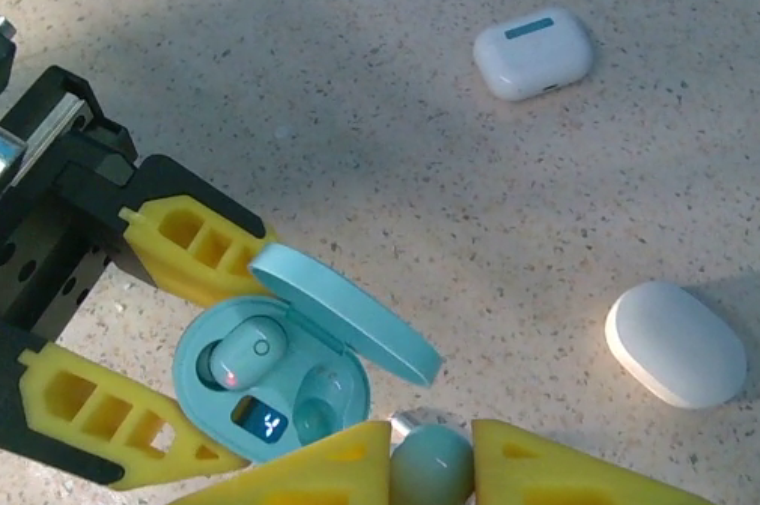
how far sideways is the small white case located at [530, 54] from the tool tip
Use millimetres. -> Right: 53 millimetres
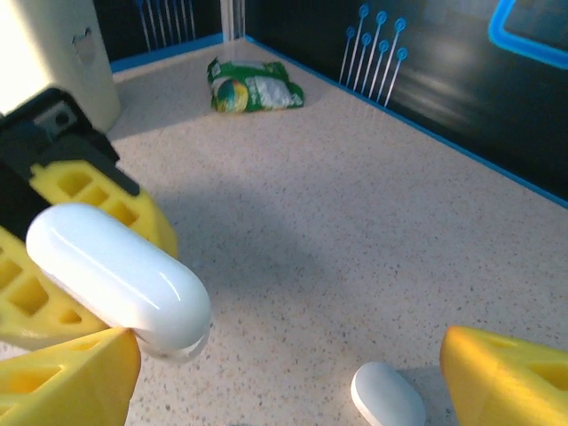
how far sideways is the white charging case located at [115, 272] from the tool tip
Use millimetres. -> Left: 47 millimetres
